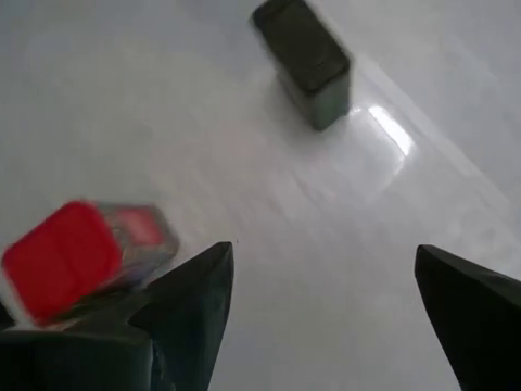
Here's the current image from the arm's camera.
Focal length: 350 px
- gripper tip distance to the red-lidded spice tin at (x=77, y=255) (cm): 15.0
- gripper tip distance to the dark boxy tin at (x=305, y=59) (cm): 11.1
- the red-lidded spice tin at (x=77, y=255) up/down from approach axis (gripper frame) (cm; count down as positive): 4.0
